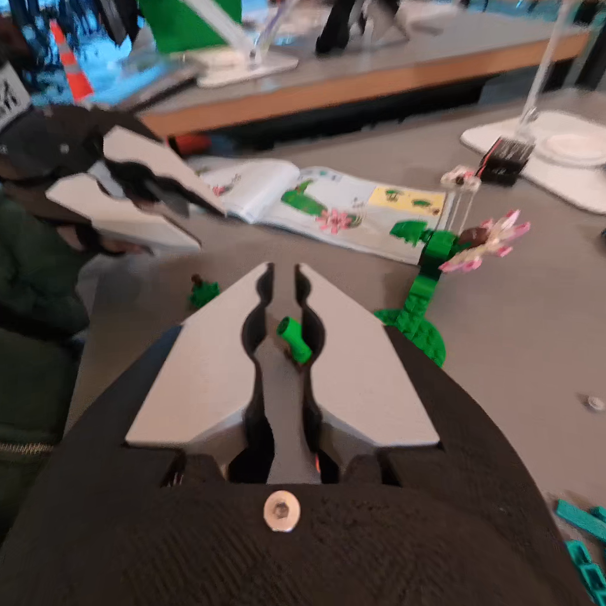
From the lens, the point at <157, 351> is about 85 millimeters away.
Relative to the camera, the point at <240, 316> sits at a depth of 98 millimeters.
Checking the point at <540, 14> against the point at <18, 457>, the farther from the camera turns out to be the point at <540, 14>.
Measured point to point, the point at <240, 316> and the point at <18, 457> are 202 millimeters apart.
